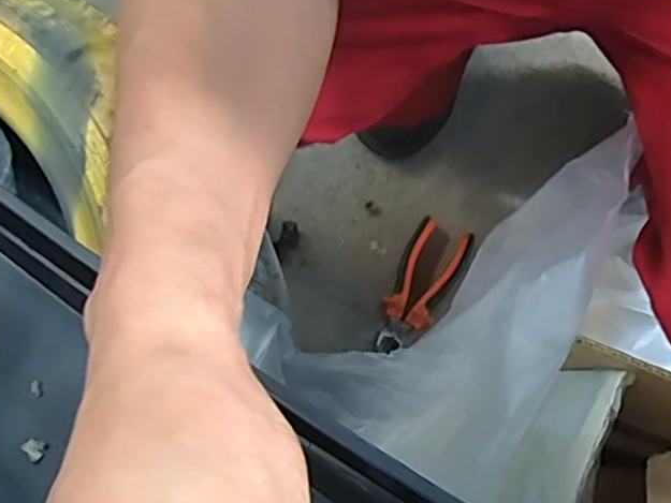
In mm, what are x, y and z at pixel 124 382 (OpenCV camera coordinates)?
(-58, 36, 191)

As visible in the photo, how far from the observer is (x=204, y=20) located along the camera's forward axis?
0.275 m

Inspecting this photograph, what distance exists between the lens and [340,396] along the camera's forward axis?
45.4 cm

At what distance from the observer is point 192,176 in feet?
0.770

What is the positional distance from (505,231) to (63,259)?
0.312 metres

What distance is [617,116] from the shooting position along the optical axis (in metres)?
0.763

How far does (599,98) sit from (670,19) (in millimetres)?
327

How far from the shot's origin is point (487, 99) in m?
0.796

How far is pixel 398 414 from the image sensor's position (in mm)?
443

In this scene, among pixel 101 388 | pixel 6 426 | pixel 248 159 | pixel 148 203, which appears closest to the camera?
pixel 101 388

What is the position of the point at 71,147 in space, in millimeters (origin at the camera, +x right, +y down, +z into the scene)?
(-178, -70, 478)

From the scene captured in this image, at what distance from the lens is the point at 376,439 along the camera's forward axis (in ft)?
1.437

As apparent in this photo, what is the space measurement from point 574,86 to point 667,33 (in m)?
0.334

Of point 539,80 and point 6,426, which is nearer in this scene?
point 6,426

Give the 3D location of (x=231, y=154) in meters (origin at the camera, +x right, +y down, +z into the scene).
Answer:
(-0.037, -0.034, 0.253)

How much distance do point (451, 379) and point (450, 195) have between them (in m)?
0.352

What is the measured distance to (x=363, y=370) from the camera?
1.515ft

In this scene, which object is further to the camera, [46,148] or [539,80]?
[539,80]

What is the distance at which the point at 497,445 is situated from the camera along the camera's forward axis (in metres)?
0.340

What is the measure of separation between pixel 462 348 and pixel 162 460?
0.305 m

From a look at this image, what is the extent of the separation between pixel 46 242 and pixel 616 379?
347 mm

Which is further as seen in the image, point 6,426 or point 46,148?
point 46,148

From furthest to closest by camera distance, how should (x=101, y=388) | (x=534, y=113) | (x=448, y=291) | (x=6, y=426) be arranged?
(x=534, y=113) → (x=448, y=291) → (x=6, y=426) → (x=101, y=388)
